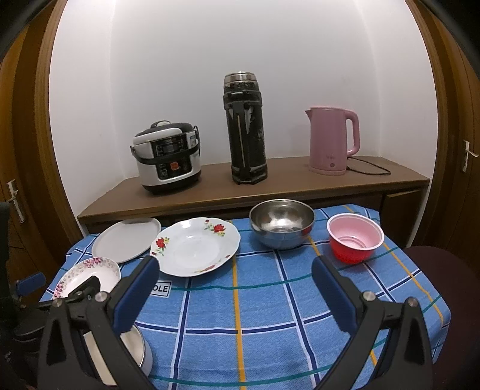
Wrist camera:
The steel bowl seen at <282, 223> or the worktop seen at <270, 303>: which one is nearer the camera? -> the worktop
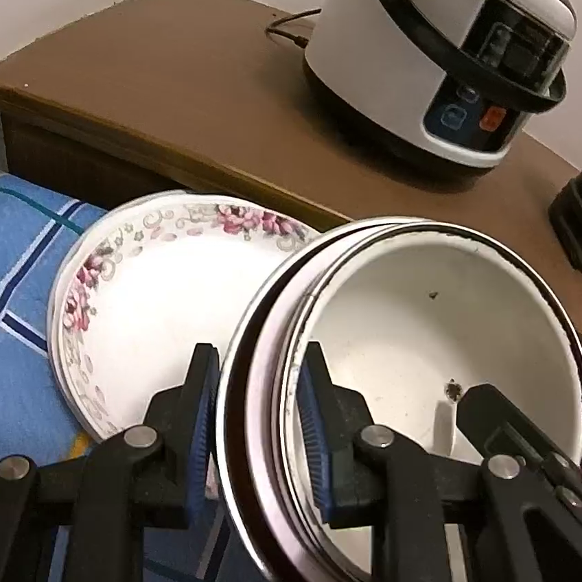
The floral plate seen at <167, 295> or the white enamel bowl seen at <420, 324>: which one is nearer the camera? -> the white enamel bowl
